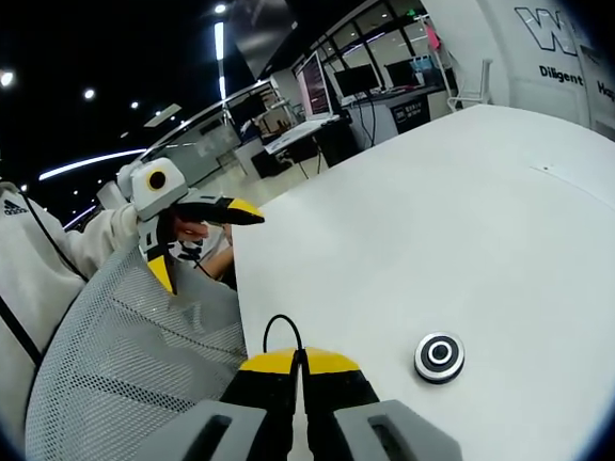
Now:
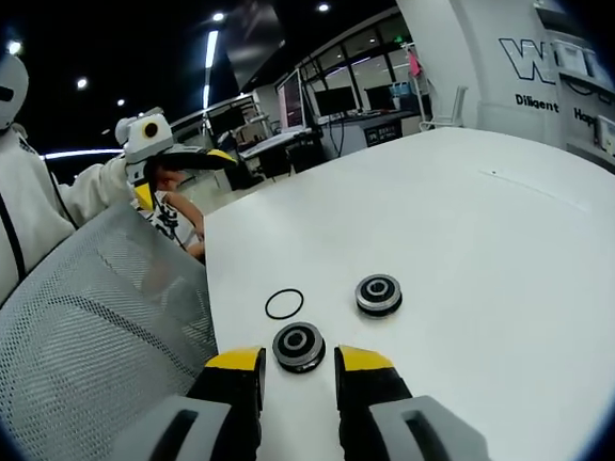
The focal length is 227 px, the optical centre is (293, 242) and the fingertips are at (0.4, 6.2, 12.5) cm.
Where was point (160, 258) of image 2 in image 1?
[184, 295]
